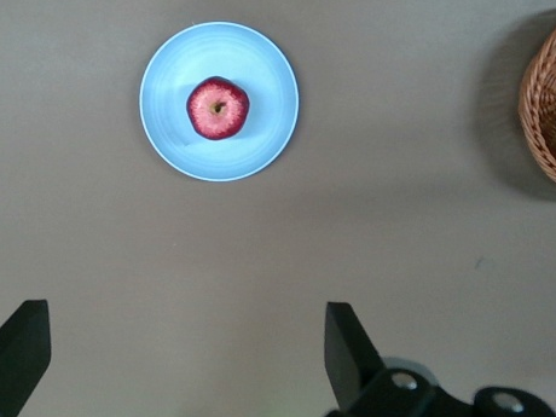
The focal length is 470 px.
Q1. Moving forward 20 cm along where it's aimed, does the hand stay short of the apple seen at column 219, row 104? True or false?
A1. true

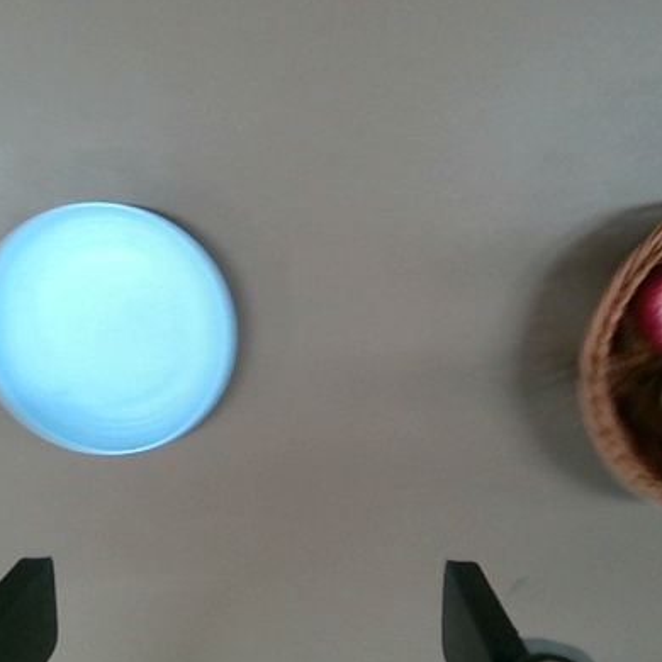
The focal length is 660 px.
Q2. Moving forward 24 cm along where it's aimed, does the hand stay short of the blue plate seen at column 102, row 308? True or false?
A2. true

